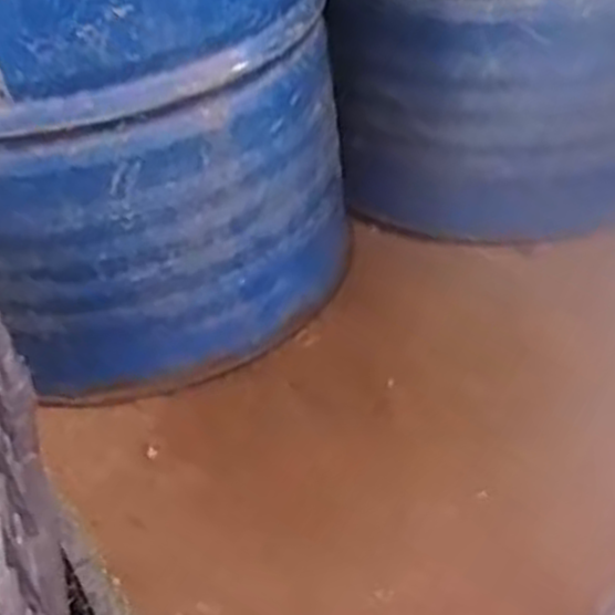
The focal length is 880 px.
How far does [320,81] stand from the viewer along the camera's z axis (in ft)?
3.20

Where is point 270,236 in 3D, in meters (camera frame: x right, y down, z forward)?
(-0.039, -0.074, 0.983)

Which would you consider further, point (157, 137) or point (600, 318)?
point (600, 318)

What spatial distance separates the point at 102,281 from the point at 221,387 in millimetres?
181

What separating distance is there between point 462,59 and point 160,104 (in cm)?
36.9

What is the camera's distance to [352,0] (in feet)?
3.37

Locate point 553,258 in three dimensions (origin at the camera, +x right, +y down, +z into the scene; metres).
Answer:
(0.300, -0.057, 1.077)

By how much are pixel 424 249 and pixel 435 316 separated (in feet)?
0.46

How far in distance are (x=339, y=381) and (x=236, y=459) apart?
15.1 centimetres

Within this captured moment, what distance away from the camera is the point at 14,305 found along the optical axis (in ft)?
3.05

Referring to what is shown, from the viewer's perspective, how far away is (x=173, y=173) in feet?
2.87

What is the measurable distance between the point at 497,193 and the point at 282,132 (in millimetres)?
303

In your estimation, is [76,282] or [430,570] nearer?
[430,570]

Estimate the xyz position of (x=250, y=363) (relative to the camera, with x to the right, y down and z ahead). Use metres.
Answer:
(-0.066, 0.068, 1.027)

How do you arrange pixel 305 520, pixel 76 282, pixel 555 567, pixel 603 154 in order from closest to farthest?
pixel 555 567 < pixel 305 520 < pixel 76 282 < pixel 603 154

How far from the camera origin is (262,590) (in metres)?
0.77

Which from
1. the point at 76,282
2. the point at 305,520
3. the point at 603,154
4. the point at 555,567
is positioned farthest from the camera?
the point at 603,154

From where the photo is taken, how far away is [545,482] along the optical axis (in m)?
0.83

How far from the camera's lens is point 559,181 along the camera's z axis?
1070mm

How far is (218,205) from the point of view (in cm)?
91.3

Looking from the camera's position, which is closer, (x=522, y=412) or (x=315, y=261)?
(x=522, y=412)

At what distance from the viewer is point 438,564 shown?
767 mm

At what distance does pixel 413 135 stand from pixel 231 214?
0.28 meters
